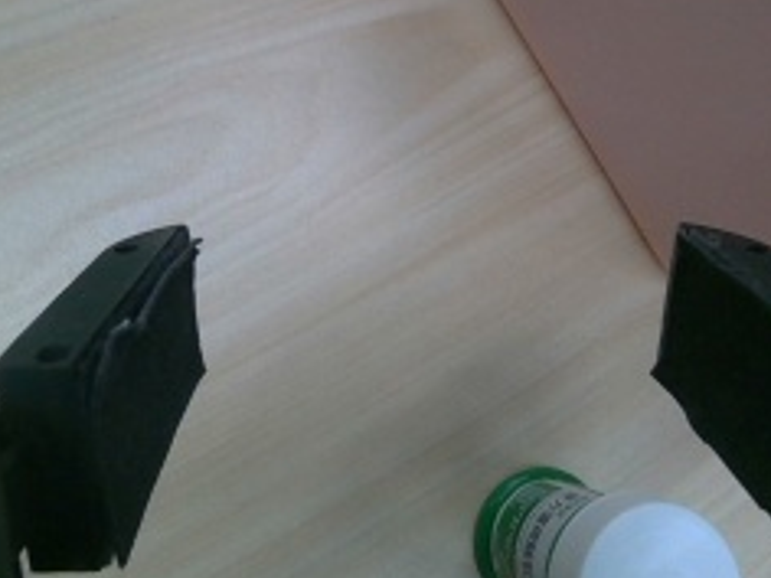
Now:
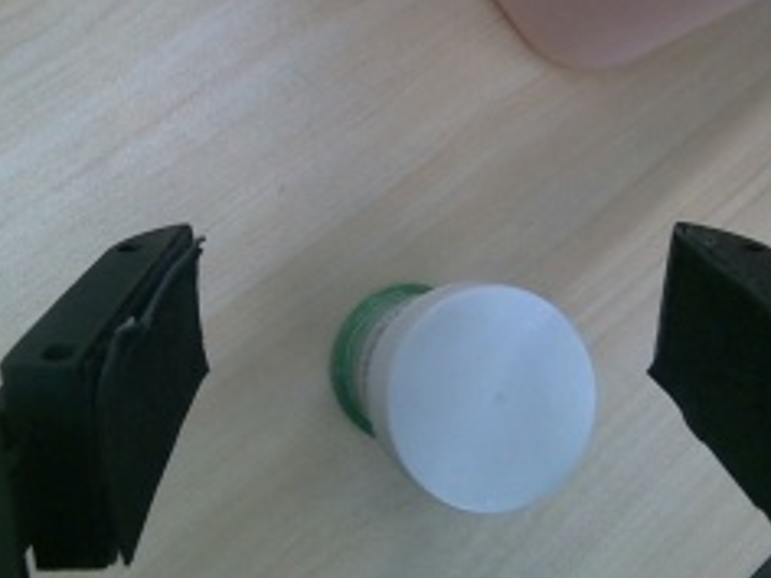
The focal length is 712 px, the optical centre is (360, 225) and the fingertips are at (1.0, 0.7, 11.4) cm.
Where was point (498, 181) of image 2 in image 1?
[627, 381]
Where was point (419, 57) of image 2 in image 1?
[570, 266]
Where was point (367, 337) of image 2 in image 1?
[524, 522]
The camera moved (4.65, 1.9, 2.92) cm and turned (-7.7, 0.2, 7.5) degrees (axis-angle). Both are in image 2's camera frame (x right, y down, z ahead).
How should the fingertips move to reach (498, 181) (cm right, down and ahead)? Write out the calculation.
Match in image 1: (627, 381)
Lens distortion: small
With the camera's turn undone = (627, 381) rotated by (7.7, -0.2, -7.5) degrees = (631, 248)
Parallax in x = 631 - 498 = 133 px
Pixels from centre = 631 - 360 = 271 px
Depth = (focal length × move right - pixels from centre × move ahead) / parallax = (712 × 4.65 - 271 × 2.92) / 133 = (3310.8 - 791.32) / 133 = 2519.48 / 133 = 18.9 cm
Right of the camera = (x - centre x) × depth / focal length = (498 - 360) × 18.9 / 712 = 3.7 cm
Down from the camera = (y - centre y) × depth / focal length = (181 - 225) × 18.9 / 712 = -1.2 cm
Offset = (right, down, depth) - fingertips = (3.7, -1.2, 18.9) - (1.0, 0.7, 11.4) = (2.7, -1.9, 7.5) cm
Between the fingers? no
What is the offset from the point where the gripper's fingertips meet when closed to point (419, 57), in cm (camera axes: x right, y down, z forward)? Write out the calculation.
Match in image 1: (570, 266)
Lens distortion: small
With the camera's turn undone = (570, 266) rotated by (7.7, -0.2, -7.5) degrees = (565, 143)
Parallax in x = 565 - 419 = 146 px
Pixels from centre = 565 - 360 = 205 px
Depth = (focal length × move right - pixels from centre × move ahead) / parallax = (712 × 4.65 - 205 × 2.92) / 146 = (3310.8 - 598.6) / 146 = 2712.2 / 146 = 18.6 cm
Right of the camera = (x - centre x) × depth / focal length = (419 - 360) × 18.6 / 712 = 1.5 cm
Down from the camera = (y - centre y) × depth / focal length = (57 - 225) × 18.6 / 712 = -4.4 cm
Offset = (right, down, depth) - fingertips = (1.5, -4.4, 18.6) - (1.0, 0.7, 11.4) = (0.5, -5.1, 7.2) cm
Between the fingers? no
